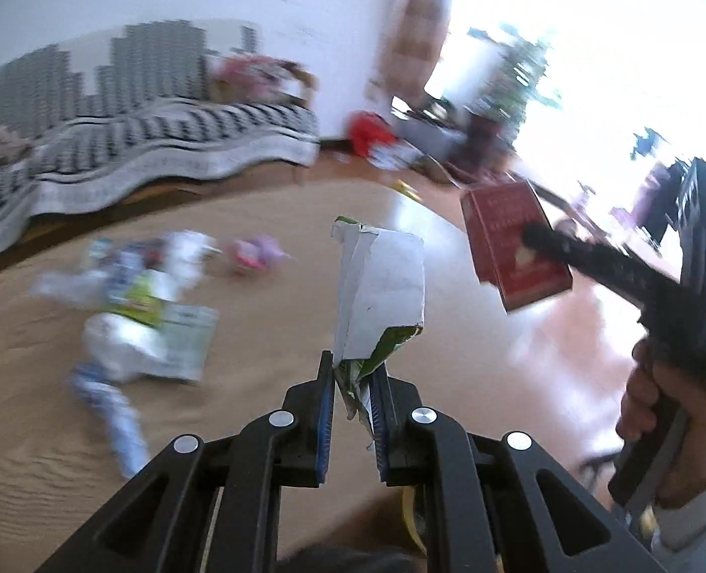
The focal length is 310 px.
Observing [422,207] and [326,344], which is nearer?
[326,344]

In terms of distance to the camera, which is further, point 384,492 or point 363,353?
point 384,492

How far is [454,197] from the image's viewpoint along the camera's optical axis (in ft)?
6.735

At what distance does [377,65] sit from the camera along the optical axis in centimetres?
198.3

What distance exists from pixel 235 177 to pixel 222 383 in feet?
3.089

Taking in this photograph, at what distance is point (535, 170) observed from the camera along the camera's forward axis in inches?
109.84

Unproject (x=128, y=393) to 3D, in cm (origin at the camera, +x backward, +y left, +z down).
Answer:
(-23.2, 21.9, 10.6)

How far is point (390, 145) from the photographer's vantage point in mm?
2315

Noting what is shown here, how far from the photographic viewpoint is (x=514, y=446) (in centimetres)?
6.5

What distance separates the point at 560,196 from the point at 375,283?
141.46 inches

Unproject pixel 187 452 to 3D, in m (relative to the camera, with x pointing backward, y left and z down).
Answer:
(-0.062, 0.042, 0.042)

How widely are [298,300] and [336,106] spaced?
6.957 ft

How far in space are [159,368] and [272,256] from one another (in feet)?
0.697

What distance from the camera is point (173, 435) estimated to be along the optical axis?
0.713 feet

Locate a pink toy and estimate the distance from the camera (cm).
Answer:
(256, 253), 39.5 cm

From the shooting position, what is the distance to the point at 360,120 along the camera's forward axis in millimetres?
2164

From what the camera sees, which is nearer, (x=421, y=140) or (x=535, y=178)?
(x=421, y=140)

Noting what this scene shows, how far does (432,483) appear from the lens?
5.9cm
